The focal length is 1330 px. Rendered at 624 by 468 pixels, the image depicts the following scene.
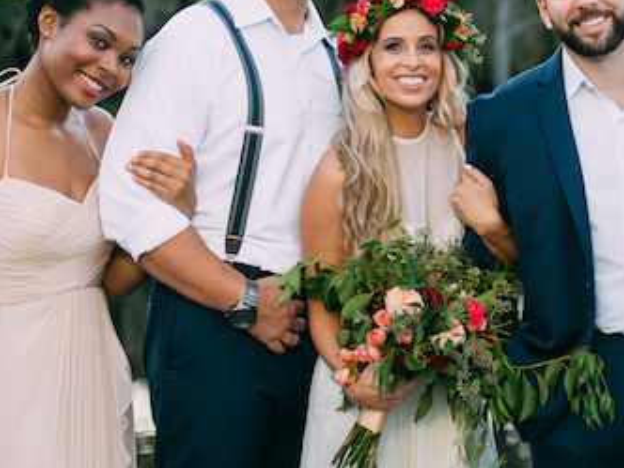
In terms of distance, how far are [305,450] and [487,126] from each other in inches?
41.4

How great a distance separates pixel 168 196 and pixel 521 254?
1003 millimetres

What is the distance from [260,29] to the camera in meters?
4.04

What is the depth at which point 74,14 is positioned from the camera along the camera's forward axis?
3794 mm

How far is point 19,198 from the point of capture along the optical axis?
12.2 ft

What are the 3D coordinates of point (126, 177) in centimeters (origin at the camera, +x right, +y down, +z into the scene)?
(-51, -16, 382)

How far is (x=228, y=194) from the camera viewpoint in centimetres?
392

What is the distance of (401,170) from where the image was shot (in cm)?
377

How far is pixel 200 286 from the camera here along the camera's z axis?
3.76 m

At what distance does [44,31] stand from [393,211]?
3.67 ft

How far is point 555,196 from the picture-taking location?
11.6 feet

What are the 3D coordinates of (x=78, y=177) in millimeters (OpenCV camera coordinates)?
(-661, -162, 3916)

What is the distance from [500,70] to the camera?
110 feet

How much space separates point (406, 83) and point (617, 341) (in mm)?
918

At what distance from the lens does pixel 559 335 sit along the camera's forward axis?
352 centimetres

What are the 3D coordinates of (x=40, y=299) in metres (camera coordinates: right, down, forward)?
(-0.74, 0.18, 3.79)

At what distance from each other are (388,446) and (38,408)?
3.14 feet

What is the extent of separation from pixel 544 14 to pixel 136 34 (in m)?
1.17
